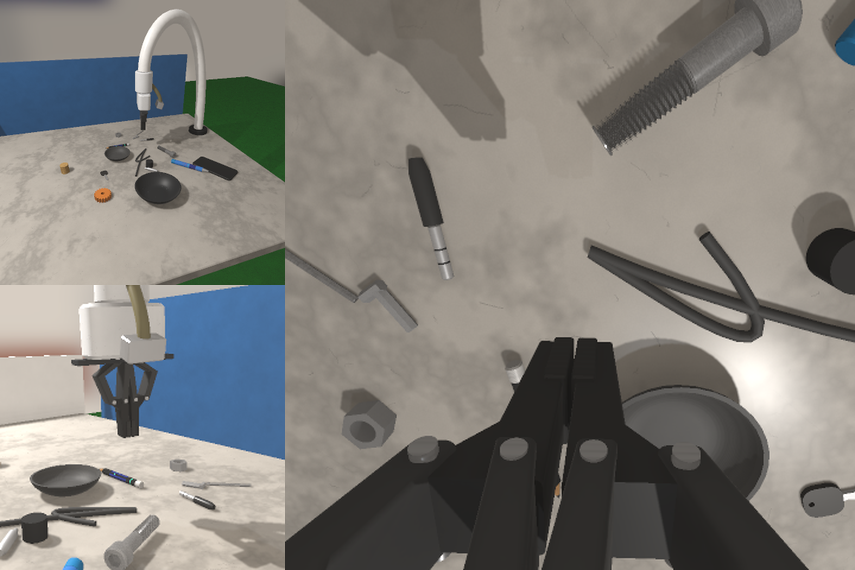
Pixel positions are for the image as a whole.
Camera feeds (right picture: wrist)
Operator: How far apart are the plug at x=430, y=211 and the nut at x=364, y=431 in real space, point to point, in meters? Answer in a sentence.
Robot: The estimated distance from the nut at x=364, y=431 to the plug at x=430, y=211 is 0.158 meters.
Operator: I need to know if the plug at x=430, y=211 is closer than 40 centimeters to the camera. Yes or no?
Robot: Yes
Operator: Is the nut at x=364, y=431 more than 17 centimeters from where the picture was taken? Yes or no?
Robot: Yes
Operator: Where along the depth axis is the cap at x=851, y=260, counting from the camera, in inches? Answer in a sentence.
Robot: The depth of the cap at x=851, y=260 is 6.1 inches.
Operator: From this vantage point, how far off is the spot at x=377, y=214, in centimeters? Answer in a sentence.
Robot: The range from the camera to the spot at x=377, y=214 is 20.3 centimeters.
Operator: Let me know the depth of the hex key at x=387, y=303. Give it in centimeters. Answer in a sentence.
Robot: The depth of the hex key at x=387, y=303 is 21.3 centimeters.
